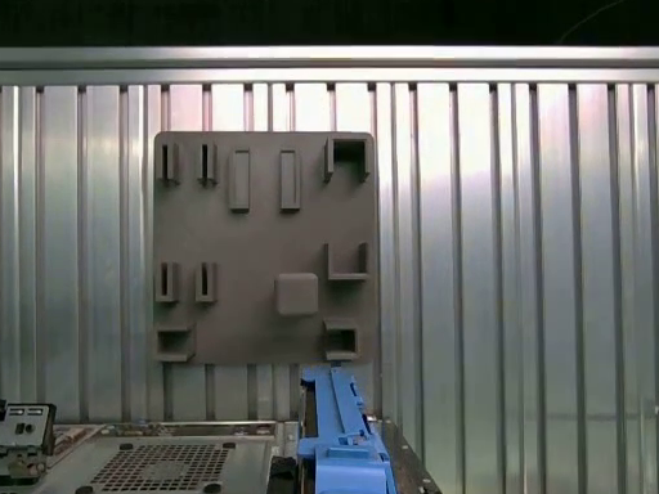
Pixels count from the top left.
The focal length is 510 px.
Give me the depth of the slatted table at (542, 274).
Approximately 19.8in
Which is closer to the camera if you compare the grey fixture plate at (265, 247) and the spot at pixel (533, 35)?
The grey fixture plate at (265, 247)
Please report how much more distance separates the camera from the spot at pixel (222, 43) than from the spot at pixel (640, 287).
Approximately 31.8in
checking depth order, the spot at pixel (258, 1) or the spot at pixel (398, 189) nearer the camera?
The spot at pixel (398, 189)
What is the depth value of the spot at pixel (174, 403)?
Approximately 18.4in
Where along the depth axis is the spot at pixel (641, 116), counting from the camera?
Approximately 20.5in
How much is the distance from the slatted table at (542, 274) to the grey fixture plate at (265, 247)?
Approximately 10.6in
